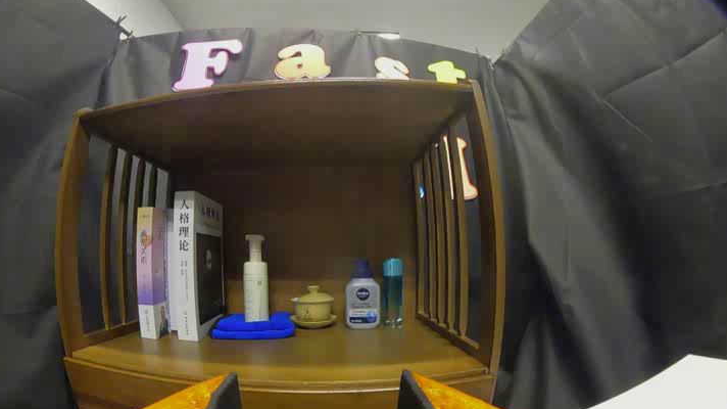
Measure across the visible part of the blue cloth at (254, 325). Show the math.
True span ≈ 13.2 cm
Opposite edges: (213, 328), (293, 324)
Apparent span = √((293 − 213)² + (328 − 324)²) = 80 px
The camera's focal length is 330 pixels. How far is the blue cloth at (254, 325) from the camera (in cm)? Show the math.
Depth = focal length × true span ÷ apparent span = 330 × 13.2 ÷ 80 = 54.5 cm
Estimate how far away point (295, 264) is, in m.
0.691
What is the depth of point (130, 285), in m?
0.508
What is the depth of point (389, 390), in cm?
32.3
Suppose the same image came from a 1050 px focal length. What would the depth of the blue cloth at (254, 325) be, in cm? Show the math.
Depth = focal length × true span ÷ apparent span = 1050 × 13.2 ÷ 80 = 173.2 cm
